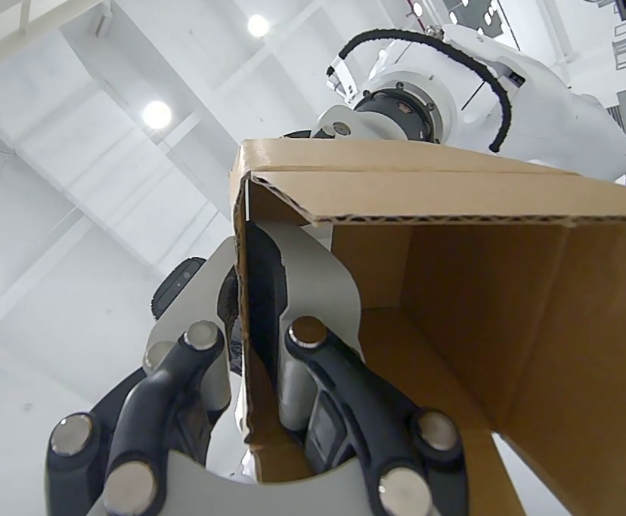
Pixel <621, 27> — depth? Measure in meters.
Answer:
approx. 5.35m
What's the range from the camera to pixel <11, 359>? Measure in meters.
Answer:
approx. 2.64m
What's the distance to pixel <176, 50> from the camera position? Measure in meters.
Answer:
approx. 3.75m
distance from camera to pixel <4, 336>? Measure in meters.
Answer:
approx. 2.62m
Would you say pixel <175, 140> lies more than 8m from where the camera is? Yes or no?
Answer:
no
